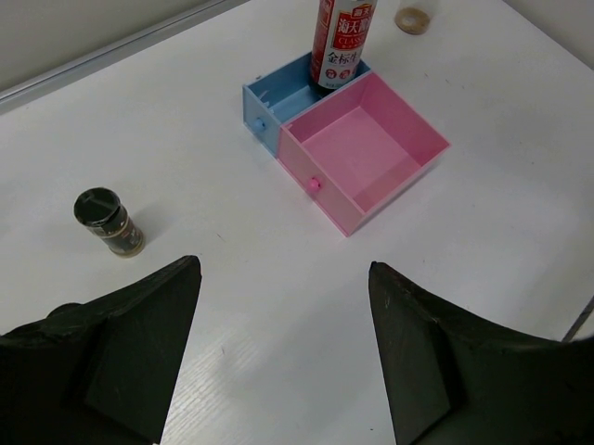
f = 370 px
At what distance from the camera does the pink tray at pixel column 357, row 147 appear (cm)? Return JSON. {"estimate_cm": 53.3}
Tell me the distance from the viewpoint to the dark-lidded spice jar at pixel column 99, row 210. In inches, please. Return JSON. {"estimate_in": 13.4}
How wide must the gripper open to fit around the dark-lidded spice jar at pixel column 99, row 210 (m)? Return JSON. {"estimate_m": 0.037}
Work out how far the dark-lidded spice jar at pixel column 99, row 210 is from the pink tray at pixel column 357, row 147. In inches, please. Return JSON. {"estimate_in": 13.8}
